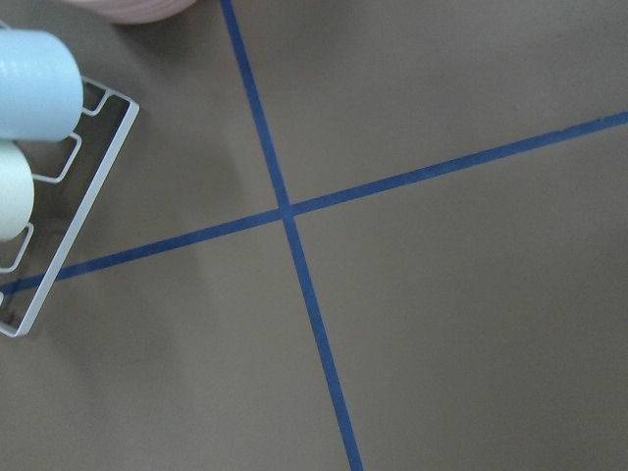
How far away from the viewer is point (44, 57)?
29.2cm

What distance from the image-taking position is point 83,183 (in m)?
0.408

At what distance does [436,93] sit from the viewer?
39.3 centimetres

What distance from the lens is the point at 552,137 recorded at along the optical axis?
383 mm

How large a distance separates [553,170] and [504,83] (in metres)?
0.084

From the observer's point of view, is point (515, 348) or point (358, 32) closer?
point (515, 348)

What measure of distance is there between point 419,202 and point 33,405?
1.252 feet

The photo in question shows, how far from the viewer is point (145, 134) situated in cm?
40.9

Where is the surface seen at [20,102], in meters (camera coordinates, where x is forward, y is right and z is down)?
(0.286, -0.185, -0.085)

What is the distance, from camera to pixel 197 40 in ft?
1.350

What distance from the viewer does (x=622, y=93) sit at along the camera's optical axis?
0.379 m

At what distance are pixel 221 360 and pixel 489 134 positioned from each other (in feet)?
0.980

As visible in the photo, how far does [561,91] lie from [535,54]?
3.9 cm

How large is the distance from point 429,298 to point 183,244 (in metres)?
0.217

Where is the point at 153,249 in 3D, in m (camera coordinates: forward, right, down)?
(0.402, -0.142, 0.010)

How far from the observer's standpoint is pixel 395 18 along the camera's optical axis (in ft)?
1.309

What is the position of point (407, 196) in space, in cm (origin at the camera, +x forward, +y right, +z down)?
(38.9, 7.9, -3.5)

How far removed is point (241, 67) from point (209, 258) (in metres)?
0.172

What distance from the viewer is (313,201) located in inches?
15.53
